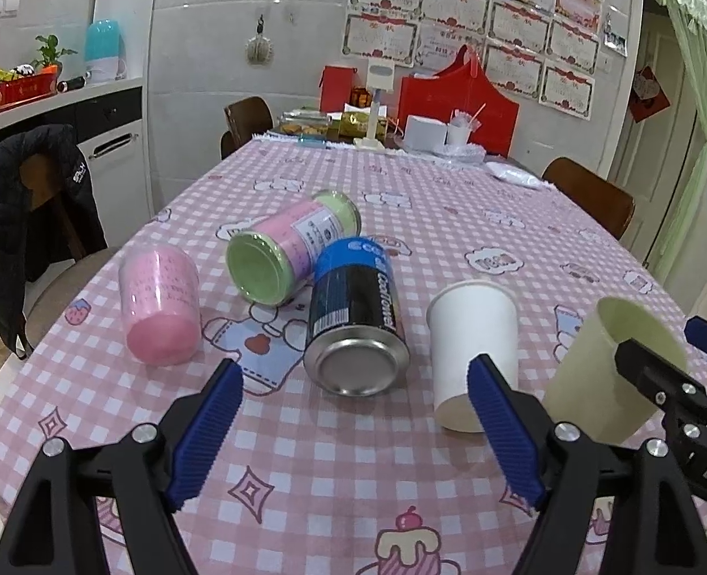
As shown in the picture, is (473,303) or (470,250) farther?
(470,250)

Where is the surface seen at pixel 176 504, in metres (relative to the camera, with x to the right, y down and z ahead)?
(-0.039, 0.048, 0.059)

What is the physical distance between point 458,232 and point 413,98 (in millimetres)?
785

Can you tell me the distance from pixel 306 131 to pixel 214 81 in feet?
2.173

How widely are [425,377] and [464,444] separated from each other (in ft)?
0.208

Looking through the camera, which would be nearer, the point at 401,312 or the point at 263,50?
the point at 401,312

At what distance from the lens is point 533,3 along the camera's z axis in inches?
35.69

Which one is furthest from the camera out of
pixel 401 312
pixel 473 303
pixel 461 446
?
pixel 401 312

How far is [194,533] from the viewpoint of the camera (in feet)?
0.443

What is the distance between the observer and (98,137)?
3.102 ft

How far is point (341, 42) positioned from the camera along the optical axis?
1076 millimetres

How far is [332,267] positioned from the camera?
0.254 meters

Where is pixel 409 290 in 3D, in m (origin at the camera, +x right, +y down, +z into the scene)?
(0.056, 0.003, 0.346)

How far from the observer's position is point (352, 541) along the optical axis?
0.489ft

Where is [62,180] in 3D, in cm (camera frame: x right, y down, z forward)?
(-78.2, -27.2, 65.8)

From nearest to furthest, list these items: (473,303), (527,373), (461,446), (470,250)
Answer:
(461,446)
(473,303)
(527,373)
(470,250)

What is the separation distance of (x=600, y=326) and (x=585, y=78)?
1.565 m

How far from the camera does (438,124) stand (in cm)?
87.7

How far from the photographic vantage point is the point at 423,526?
0.524ft

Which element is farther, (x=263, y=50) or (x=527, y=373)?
(x=263, y=50)

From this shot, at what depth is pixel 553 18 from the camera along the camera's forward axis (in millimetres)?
930

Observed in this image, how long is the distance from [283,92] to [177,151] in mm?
548

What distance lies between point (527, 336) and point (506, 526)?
196 mm
